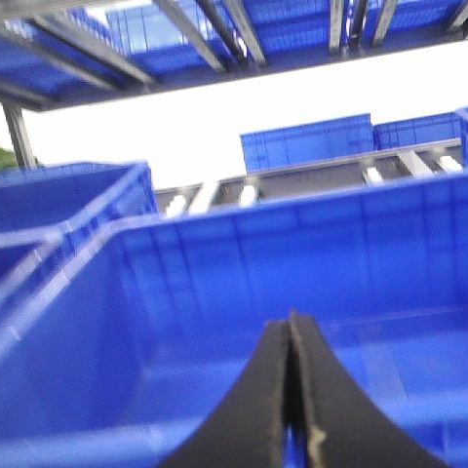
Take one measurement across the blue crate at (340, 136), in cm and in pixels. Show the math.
Actual size ≈ 39.6 cm
Opposite edges: (244, 153), (371, 132)
Size in pixels = √((371 - 244)² + (153 - 132)²) = 129 px
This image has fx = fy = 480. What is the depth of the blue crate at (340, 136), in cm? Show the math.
Depth = focal length × actual size / size in pixels = 480 × 39.6 / 129 = 147.3 cm
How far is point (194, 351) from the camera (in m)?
0.553
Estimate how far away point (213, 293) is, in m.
0.545
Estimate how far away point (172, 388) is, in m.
0.503
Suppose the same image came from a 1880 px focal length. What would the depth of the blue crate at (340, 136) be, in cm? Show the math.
Depth = focal length × actual size / size in pixels = 1880 × 39.6 / 129 = 577.1 cm
